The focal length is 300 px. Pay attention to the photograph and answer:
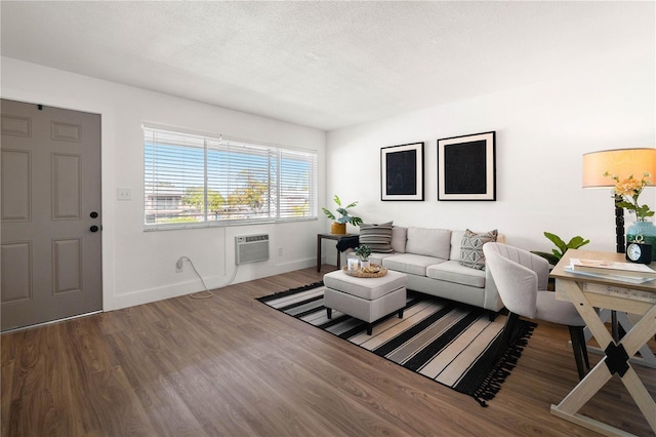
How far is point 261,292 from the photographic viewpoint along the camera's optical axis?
13.0 feet

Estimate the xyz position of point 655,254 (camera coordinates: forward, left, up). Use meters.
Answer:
(1.94, -2.12, -0.24)

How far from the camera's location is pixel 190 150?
12.9ft

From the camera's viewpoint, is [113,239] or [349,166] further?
[349,166]

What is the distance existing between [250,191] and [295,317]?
2236mm

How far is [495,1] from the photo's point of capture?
1.96 m

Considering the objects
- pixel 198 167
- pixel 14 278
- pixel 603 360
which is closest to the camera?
pixel 603 360

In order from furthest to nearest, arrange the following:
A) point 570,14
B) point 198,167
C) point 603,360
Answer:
point 198,167 → point 570,14 → point 603,360

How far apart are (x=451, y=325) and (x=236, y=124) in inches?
149

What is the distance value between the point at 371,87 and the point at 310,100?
2.79 feet

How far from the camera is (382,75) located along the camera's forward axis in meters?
3.12

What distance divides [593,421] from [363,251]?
6.54 feet

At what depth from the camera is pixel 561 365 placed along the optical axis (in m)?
2.19

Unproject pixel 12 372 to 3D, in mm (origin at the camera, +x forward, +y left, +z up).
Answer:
(2102, 2217, -1085)

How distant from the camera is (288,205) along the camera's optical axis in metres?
5.16

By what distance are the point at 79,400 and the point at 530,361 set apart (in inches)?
122

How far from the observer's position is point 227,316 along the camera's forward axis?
3.15 meters

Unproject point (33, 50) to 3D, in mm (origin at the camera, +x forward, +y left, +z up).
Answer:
(2609, 2574, 1464)

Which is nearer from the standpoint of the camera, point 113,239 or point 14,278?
point 14,278

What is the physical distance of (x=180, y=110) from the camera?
3791mm

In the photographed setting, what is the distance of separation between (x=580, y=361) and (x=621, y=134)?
232cm

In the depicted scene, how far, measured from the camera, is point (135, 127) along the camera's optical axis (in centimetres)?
346

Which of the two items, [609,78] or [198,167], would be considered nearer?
[609,78]
